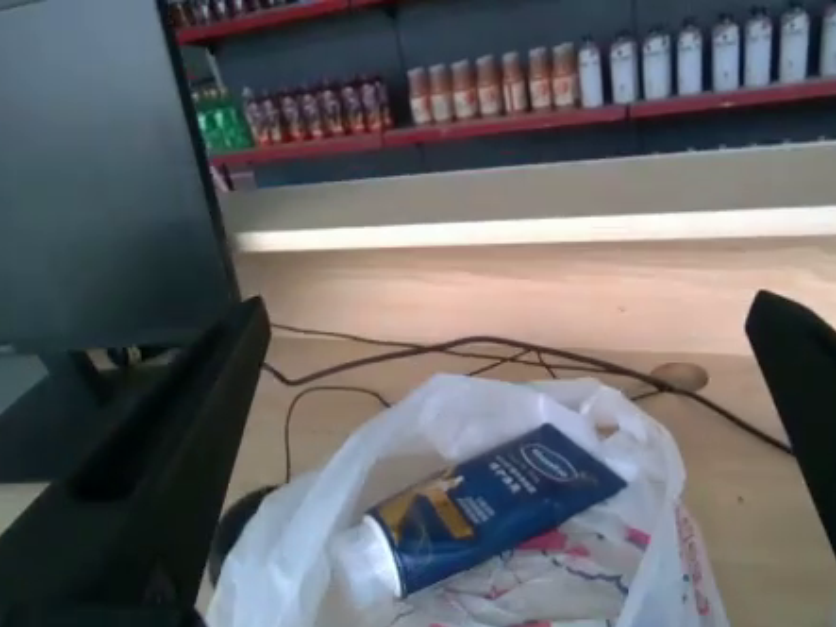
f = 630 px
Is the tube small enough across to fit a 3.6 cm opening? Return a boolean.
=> False
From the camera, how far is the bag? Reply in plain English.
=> Along the camera's viewing axis, the bag is 38.2 cm out.
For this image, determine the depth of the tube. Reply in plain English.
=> From the look of it, the tube is 41.8 cm from the camera.
